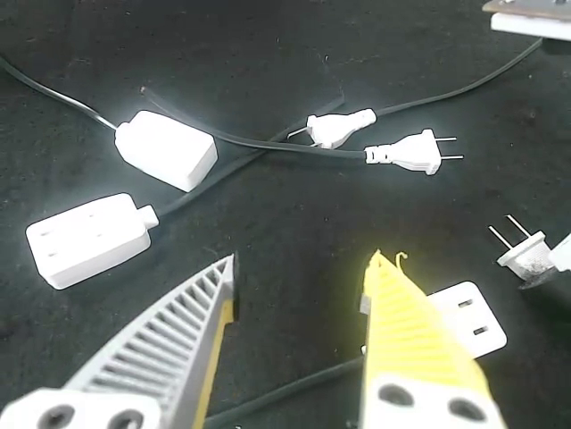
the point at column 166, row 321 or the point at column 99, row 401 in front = point at column 99, row 401
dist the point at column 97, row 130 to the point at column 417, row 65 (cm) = 20.5
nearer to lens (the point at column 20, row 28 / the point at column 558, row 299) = point at column 558, row 299
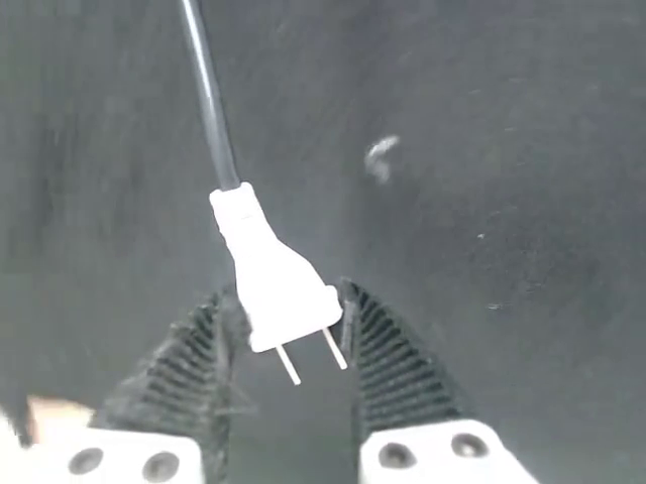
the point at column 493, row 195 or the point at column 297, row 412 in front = point at column 493, row 195
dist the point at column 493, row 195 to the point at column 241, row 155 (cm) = 8.7
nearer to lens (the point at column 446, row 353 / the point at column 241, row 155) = point at column 241, row 155
